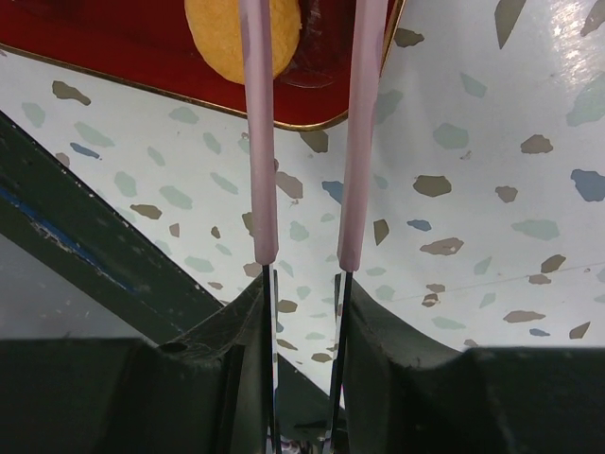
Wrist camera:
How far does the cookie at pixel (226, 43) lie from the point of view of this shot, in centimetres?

Approximately 13.0 cm.

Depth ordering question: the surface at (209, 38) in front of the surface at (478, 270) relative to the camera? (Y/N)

Y.

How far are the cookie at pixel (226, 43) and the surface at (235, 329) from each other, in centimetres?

Approximately 10.0 cm.

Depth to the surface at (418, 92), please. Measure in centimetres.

Approximately 13.7 cm.

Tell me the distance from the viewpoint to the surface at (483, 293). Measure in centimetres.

Approximately 20.6 cm.

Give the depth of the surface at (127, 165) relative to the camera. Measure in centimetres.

Approximately 20.0 cm.

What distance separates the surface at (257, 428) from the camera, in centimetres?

Approximately 8.9 cm.

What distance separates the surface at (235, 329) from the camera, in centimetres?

Approximately 8.6 cm.

